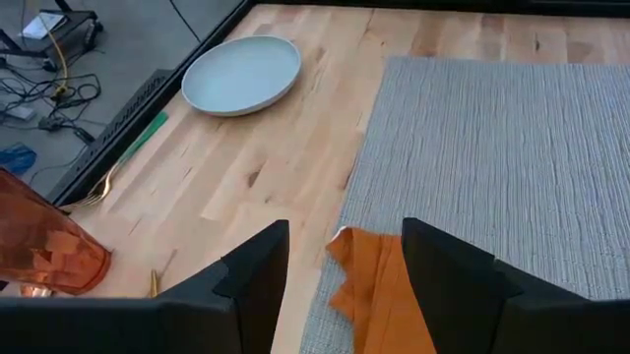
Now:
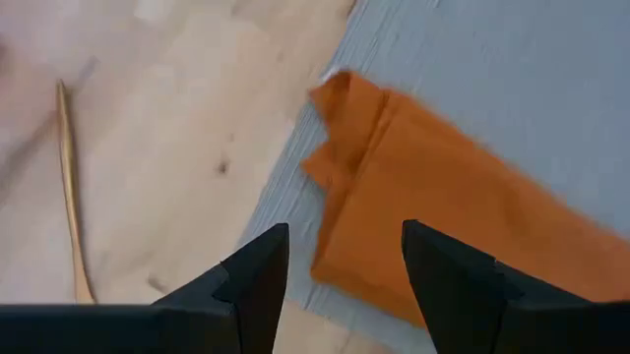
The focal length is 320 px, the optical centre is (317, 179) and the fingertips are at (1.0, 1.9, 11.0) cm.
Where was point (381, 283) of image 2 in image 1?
out of view
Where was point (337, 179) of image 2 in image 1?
[358, 311]
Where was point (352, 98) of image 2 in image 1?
[357, 247]
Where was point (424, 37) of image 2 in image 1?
[400, 194]
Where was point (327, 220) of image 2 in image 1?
[357, 347]
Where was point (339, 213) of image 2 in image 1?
[365, 339]
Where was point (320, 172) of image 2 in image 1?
[345, 306]
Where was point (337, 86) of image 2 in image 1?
[345, 239]
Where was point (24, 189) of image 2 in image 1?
out of view
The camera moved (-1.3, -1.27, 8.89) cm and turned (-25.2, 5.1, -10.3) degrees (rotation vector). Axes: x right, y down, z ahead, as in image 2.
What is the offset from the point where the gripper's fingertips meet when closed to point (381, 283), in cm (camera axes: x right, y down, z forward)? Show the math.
Match in image 1: out of view, so can't triangulate
Depth ≈ 20.3 cm
Right of the camera = (x − centre x) × depth ÷ focal length = (381 − 317) × 20.3 ÷ 320 = 4.1 cm
Down from the camera = (y − centre y) × depth ÷ focal length = (283 − 179) × 20.3 ÷ 320 = 6.6 cm
From the fingertips = (right, down, depth) − fingertips = (4.1, 6.6, 20.3) − (1.0, 1.9, 11.0) = (3.1, 4.7, 9.3) cm
Is that point where the fingertips would close? no
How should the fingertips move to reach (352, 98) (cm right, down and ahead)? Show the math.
Match in image 1: (357, 247)
Lens distortion: small
With the camera's turn undone = (357, 247) rotated by (25.2, -5.1, 10.3) degrees = (328, 108)
Disparity in x = 328 − 352 = -24 px
Pixels from centre = 328 − 317 = 11 px
Depth = (focal length × move right − pixels from centre × move ahead) ÷ disparity = (320 × (-1.3) − 11 × 8.89) ÷ (-24) = (-416 − 97.79) ÷ (-24) = -513.79 ÷ (-24) = 21.4 cm
Right of the camera = (x − centre x) × depth ÷ focal length = (352 − 317) × 21.4 ÷ 320 = 2.3 cm
Down from the camera = (y − centre y) × depth ÷ focal length = (98 − 179) × 21.4 ÷ 320 = -5.4 cm
From the fingertips = (right, down, depth) − fingertips = (2.3, -5.4, 21.4) − (1.0, 1.9, 11.0) = (1.3, -7.3, 10.4) cm
Is that point where the fingertips would close? no
